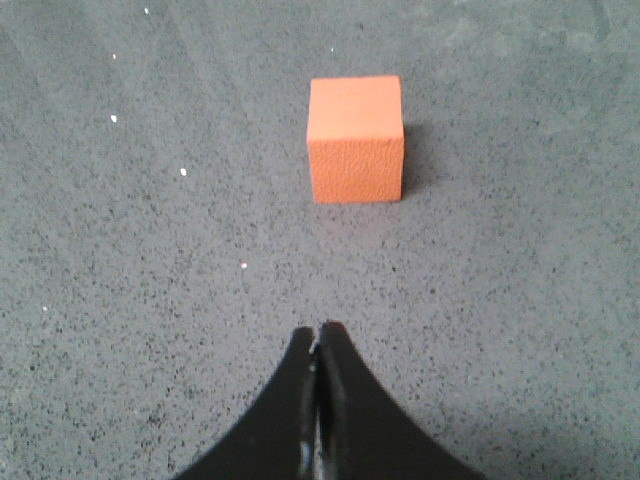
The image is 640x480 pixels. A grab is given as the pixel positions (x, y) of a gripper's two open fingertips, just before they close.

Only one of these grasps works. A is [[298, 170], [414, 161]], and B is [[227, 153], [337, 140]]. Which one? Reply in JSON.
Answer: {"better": "A", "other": "finger_hits_object"}

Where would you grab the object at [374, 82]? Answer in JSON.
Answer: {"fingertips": [[298, 144], [415, 139]]}

